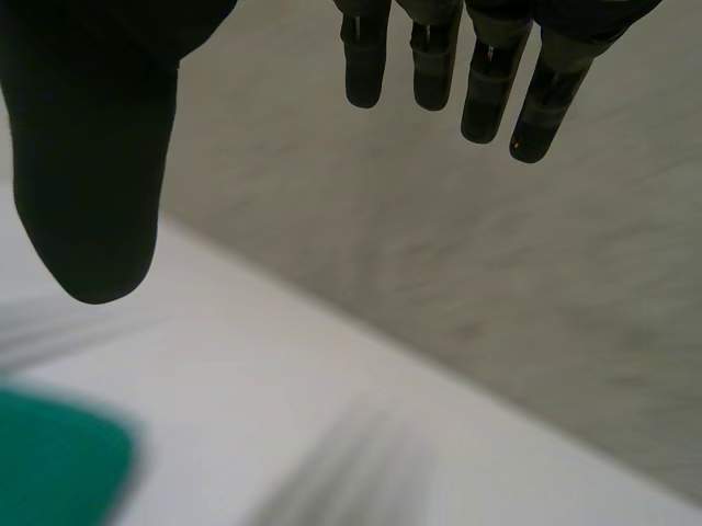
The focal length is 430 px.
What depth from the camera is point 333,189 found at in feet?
2.196

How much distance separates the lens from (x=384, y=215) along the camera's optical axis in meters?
0.642

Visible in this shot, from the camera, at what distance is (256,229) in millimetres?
735

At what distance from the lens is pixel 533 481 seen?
49.2cm

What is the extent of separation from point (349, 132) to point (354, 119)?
1.9 cm

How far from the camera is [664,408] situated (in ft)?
1.744

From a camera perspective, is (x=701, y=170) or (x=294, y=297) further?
(x=294, y=297)

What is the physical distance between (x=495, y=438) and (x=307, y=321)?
293mm

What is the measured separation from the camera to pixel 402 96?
0.609 metres

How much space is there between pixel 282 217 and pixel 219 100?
0.231 meters

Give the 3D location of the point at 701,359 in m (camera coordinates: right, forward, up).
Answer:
(0.422, 0.510, -0.120)

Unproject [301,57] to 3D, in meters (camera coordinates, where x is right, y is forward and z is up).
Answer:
(-0.071, 0.663, 0.311)

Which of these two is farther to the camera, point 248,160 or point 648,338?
point 248,160

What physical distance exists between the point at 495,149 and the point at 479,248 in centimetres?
13.3

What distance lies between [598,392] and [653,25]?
44.7 centimetres

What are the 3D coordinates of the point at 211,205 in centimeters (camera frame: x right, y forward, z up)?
(-24.1, 76.7, 9.6)

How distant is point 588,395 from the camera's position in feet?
1.848

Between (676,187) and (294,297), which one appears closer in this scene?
(676,187)

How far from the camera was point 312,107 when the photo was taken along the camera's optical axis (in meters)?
0.666

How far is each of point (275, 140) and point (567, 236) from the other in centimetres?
45.4

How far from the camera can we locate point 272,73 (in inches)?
26.99
